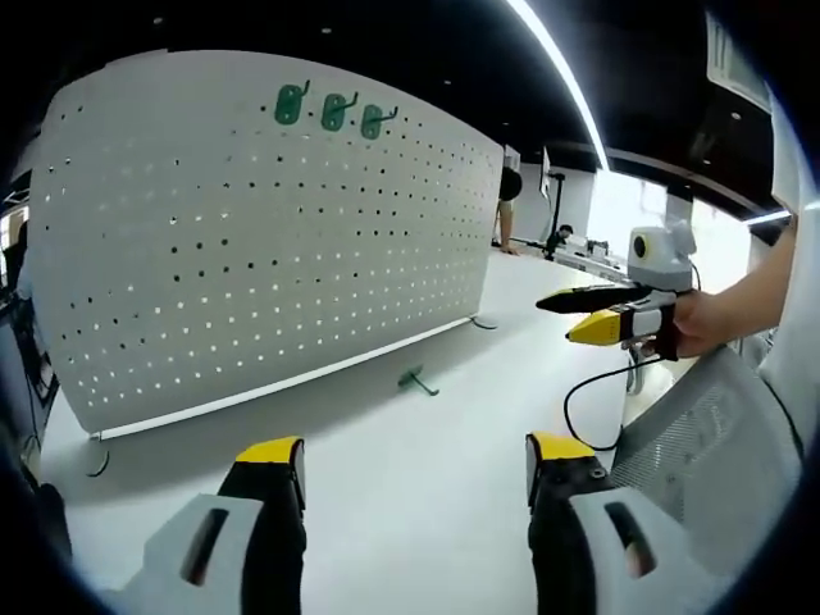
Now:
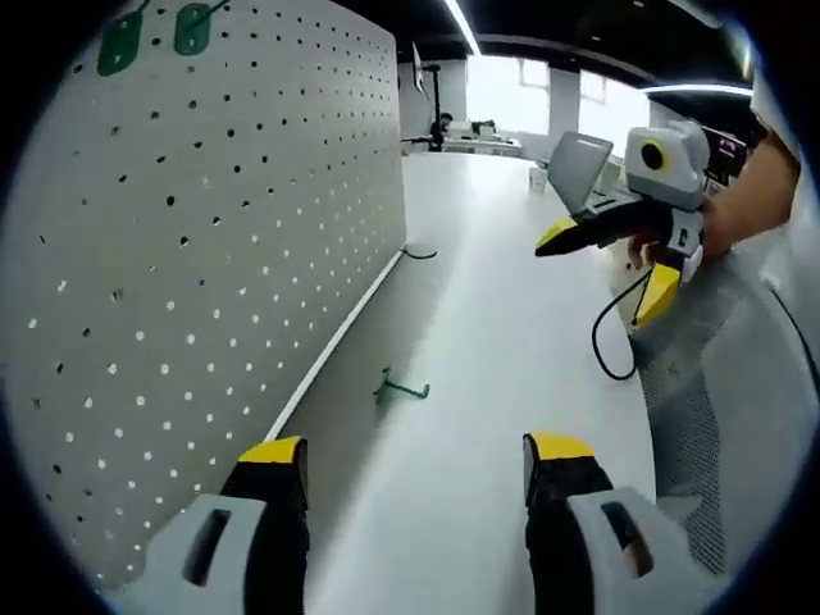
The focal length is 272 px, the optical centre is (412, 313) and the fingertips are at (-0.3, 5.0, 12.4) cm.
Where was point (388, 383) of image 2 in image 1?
[414, 377]
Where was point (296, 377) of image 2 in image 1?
[332, 357]
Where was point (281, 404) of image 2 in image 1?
[314, 366]
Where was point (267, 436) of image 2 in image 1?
[295, 378]
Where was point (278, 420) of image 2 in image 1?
[309, 373]
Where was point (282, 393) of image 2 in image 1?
[317, 360]
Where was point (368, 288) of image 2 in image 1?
[425, 331]
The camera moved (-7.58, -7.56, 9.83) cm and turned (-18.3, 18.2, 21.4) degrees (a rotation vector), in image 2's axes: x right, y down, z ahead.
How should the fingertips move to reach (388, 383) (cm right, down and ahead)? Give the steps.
Same point in image 1: (414, 377)
Lens distortion: small
Without the rotation = (414, 377) rotated by (18.3, -18.2, -21.4) degrees = (335, 302)
Disparity in y = 302 - 383 = -81 px
Pixels from centre = 302 - 313 = -11 px
Depth = (focal length × move down - pixels from centre × move ahead) / disparity = (272 × (-7.56) - (-11) × 9.83) / (-81) = (-2056.32 - (-108.13)) / (-81) = -1948.19 / (-81) = 24.1 cm
Right of the camera ≈ -2.2 cm
Down from the camera ≈ 6.4 cm
Offset = (right, down, depth) - fingertips = (-2.2, 6.4, 24.1) - (-0.3, 5.0, 12.4) = (-1.9, 1.4, 11.7) cm
Between the fingers? no
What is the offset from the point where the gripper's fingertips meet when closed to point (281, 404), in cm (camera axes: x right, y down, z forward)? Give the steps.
Same point in image 1: (314, 366)
Lens distortion: too large to triangulate
Depth by eye ≈ 21.5 cm
Right of the camera ≈ -11.9 cm
Down from the camera ≈ 8.2 cm
Offset = (right, down, depth) - fingertips = (-11.9, 8.2, 21.5) - (-0.3, 5.0, 12.4) = (-11.6, 3.2, 9.1) cm
Between the fingers? no
